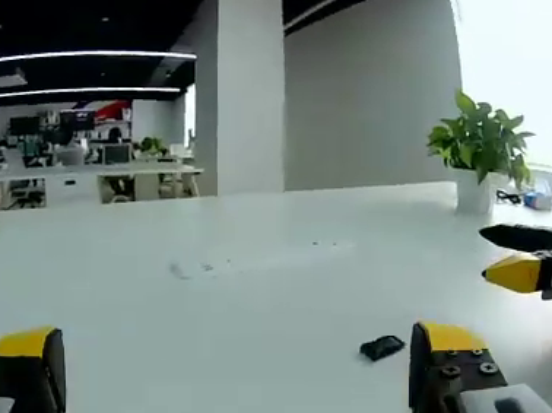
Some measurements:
From the lens, the point at (x=183, y=91) is about 440 cm away.
Of the point at (x=244, y=48) and the point at (x=27, y=67), the one in front from the camera's view is the point at (x=244, y=48).
The point at (x=267, y=72) is at a depth of 254 cm.
The distance between the lens and the point at (x=340, y=155) is 307 cm.
